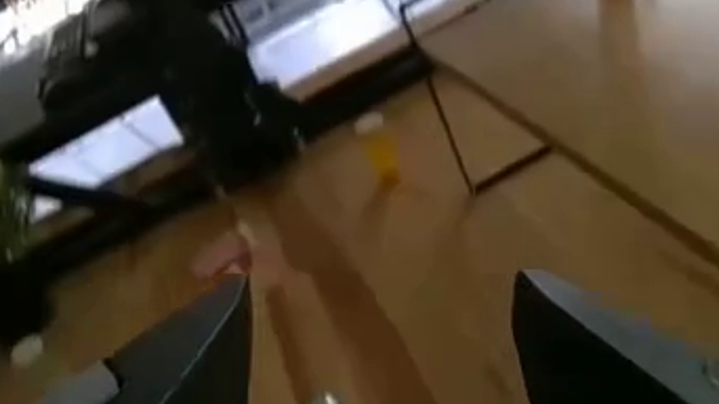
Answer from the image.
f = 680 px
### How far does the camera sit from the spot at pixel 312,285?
~58.3 centimeters

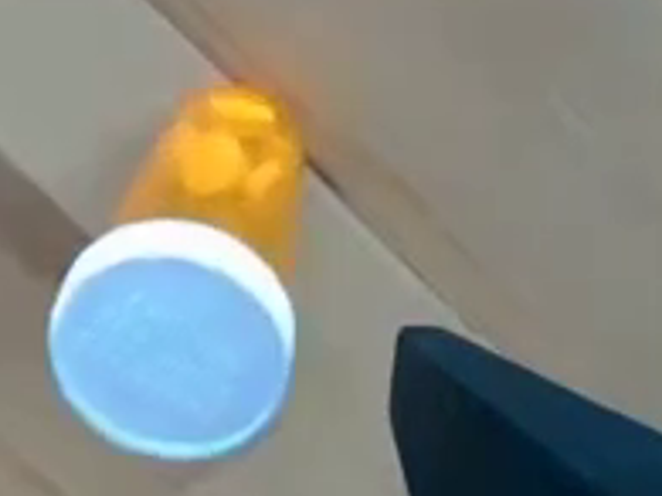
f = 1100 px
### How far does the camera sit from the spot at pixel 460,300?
~18.6 centimeters

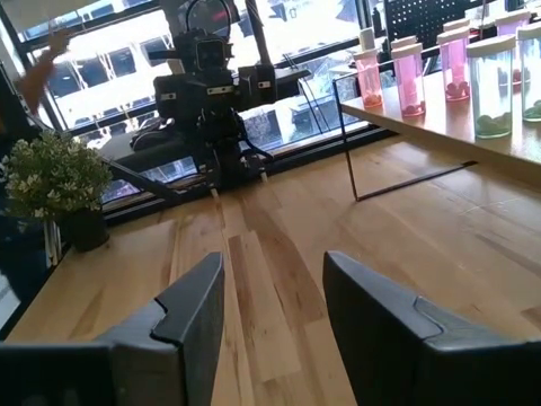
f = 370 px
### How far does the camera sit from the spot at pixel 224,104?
~58.7 centimeters

